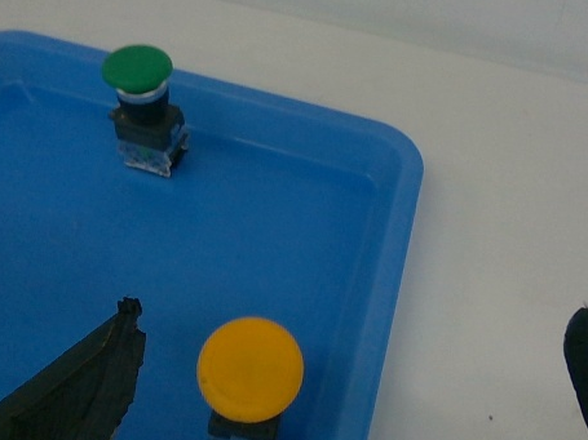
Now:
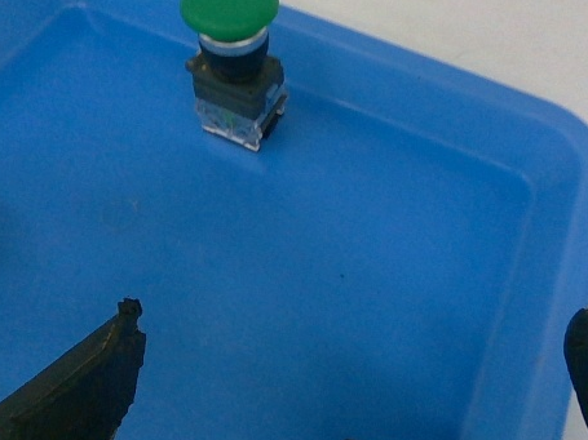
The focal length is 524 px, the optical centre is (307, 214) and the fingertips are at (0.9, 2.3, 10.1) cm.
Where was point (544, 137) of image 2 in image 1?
[377, 147]
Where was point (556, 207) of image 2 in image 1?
[386, 194]
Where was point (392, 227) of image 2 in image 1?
[273, 222]
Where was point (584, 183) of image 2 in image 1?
[403, 175]
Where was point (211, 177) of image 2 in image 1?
[134, 199]
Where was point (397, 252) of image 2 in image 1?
[278, 238]
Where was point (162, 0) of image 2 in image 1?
[86, 74]
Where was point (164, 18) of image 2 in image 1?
[89, 88]
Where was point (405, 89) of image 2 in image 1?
[277, 123]
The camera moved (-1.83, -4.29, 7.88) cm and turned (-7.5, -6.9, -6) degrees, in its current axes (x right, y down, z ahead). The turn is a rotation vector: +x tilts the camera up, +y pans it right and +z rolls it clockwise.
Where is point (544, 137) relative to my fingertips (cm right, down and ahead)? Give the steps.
Same point in image 1: (377, 147)
Lens distortion: small
With the camera's turn undone = (377, 147) rotated by (7.5, 6.9, 6) degrees = (456, 85)
Shift in x = 456 - 544 = -88 px
Pixels from centre = 456 - 307 = 149 px
Depth = (focal length × move right - pixels from centre × move ahead) / shift = (524 × (-1.83) - 149 × 7.88) / (-88) = (-958.92 - 1174.12) / (-88) = -2133.04 / (-88) = 24.2 cm
Right of the camera = (x - centre x) × depth / focal length = (544 - 307) × 24.2 / 524 = 10.9 cm
Down from the camera = (y - centre y) × depth / focal length = (137 - 214) × 24.2 / 524 = -3.6 cm
Offset = (right, down, depth) - fingertips = (10.9, -3.6, 24.2) - (0.9, 2.3, 10.1) = (10.0, -5.9, 14.1) cm
Would closing now pinch that exact spot? no
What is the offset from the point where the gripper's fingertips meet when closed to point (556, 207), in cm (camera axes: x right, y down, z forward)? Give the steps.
Same point in image 1: (386, 194)
Lens distortion: small
With the camera's turn undone = (386, 194) rotated by (7.5, 6.9, 6) degrees = (459, 135)
Shift in x = 459 - 556 = -97 px
Pixels from centre = 459 - 307 = 152 px
Depth = (focal length × move right - pixels from centre × move ahead) / shift = (524 × (-1.83) - 152 × 7.88) / (-97) = (-958.92 - 1197.76) / (-97) = -2156.68 / (-97) = 22.2 cm
Right of the camera = (x - centre x) × depth / focal length = (556 - 307) × 22.2 / 524 = 10.5 cm
Down from the camera = (y - centre y) × depth / focal length = (207 - 214) × 22.2 / 524 = -0.3 cm
Offset = (right, down, depth) - fingertips = (10.5, -0.3, 22.2) - (0.9, 2.3, 10.1) = (9.6, -2.6, 12.1) cm
Would closing now pinch that exact spot? no
